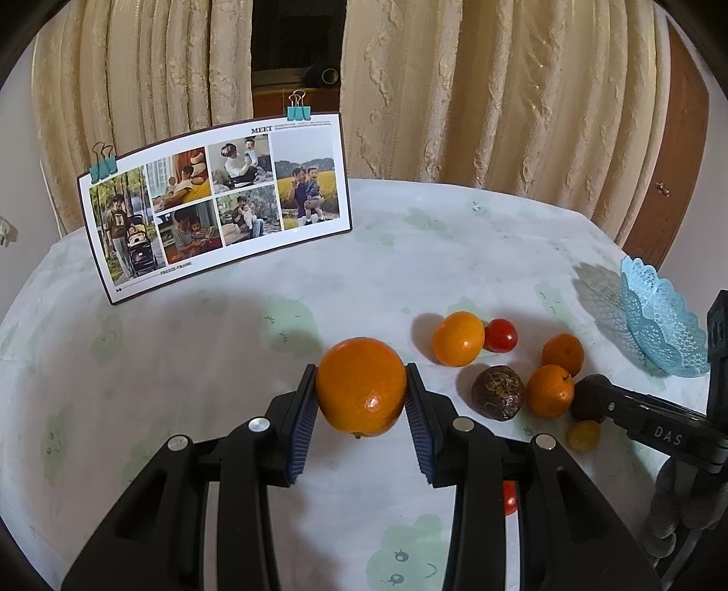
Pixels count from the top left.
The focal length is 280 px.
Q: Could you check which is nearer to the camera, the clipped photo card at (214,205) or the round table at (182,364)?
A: It looks like the round table is nearer.
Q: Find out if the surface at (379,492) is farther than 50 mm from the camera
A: yes
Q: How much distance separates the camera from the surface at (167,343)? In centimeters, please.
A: Around 18.9 cm.
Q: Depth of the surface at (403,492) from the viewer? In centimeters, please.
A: I'd say 13.0 cm.
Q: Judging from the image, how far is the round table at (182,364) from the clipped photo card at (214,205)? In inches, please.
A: That's roughly 6.1 in.
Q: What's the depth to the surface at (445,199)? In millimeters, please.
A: Depth: 398 mm.
